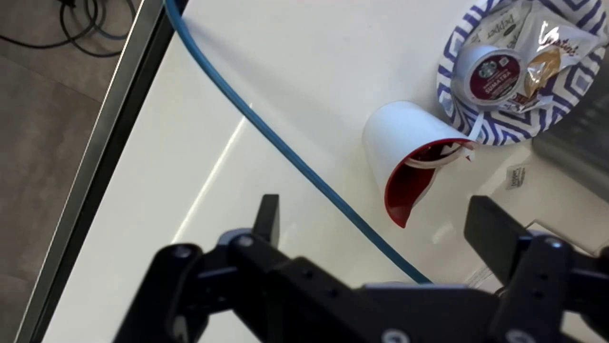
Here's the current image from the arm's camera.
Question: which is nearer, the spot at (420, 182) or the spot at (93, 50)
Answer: the spot at (420, 182)

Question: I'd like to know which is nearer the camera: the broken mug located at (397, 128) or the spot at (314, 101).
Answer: the broken mug located at (397, 128)

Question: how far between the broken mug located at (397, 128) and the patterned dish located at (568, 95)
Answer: 17 cm

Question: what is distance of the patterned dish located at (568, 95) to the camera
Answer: 32 cm

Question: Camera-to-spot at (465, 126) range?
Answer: 33 cm

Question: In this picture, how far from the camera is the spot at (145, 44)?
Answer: 31 cm

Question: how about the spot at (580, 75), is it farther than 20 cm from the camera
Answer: yes

